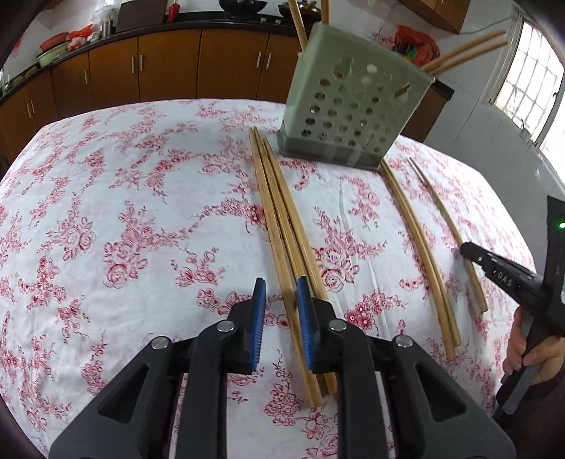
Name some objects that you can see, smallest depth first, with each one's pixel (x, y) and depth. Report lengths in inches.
wooden chopstick: [314, 394]; 3.7 in
wooden chopstick: [316, 281]; 5.4 in
green plastic utensil holder: [350, 96]; 6.5 in
wooden chopstick: [422, 247]; 7.1 in
wooden cabinet: [231, 61]; 36.7 in
wooden cabinet: [280, 59]; 38.3 in

